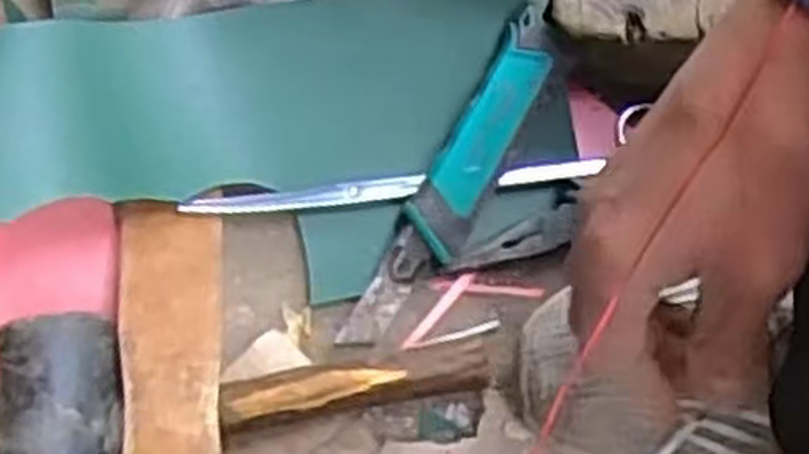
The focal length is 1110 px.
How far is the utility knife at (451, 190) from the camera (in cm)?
52.4
